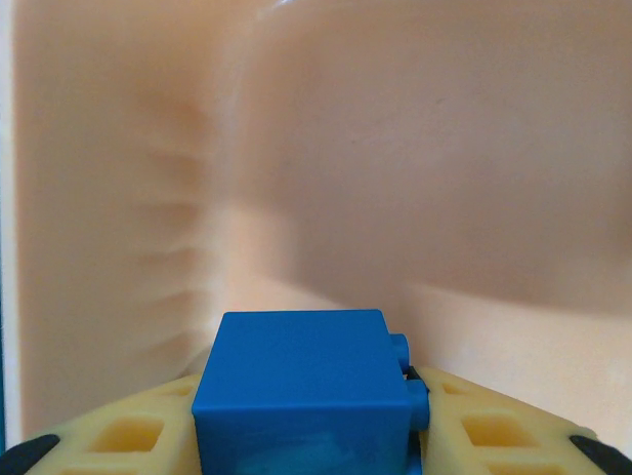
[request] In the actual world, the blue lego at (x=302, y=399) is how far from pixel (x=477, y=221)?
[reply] 2.8 in
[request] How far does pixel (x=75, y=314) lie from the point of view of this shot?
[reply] 4.1 in
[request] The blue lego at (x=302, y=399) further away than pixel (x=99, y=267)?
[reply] no
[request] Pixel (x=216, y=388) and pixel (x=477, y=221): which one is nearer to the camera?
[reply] pixel (x=216, y=388)
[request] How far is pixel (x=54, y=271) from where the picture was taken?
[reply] 3.8 in
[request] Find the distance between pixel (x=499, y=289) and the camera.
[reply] 4.4 in
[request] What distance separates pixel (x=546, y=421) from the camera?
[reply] 2.7 in
